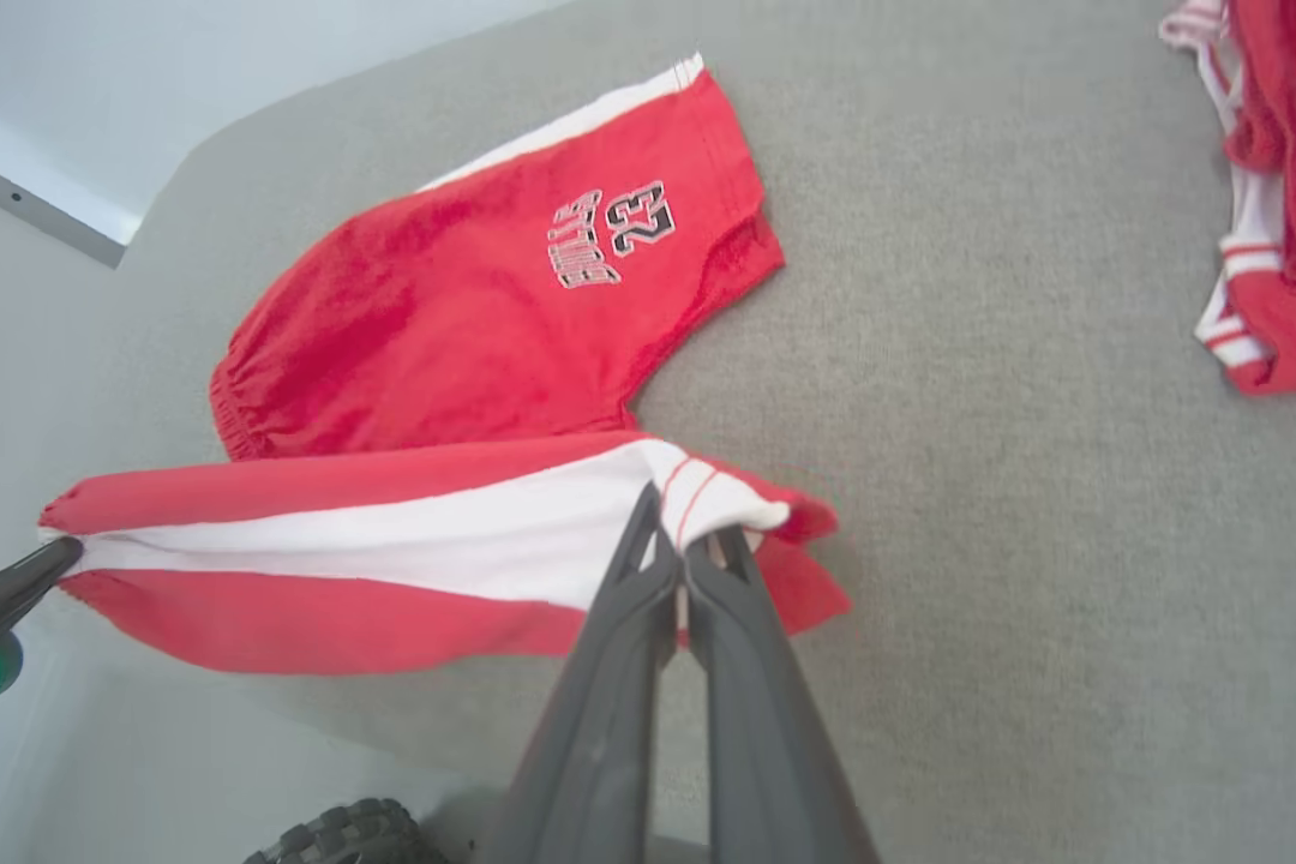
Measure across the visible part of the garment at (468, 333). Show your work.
Actual size: about 29.6 cm
Edges: (228, 451), (762, 191)
Size in the image = sqrt((762 - 228)^2 + (451 - 191)^2) = 594 px
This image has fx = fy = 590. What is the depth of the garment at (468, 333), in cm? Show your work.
Distance from the camera = focal length * actual size / size in the image = 590 * 29.6 / 594 = 29.4 cm
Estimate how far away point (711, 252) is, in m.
0.253
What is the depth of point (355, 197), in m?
0.365
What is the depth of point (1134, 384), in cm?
19.7
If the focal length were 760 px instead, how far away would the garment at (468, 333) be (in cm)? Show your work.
Distance from the camera = focal length * actual size / size in the image = 760 * 29.6 / 594 = 37.9 cm
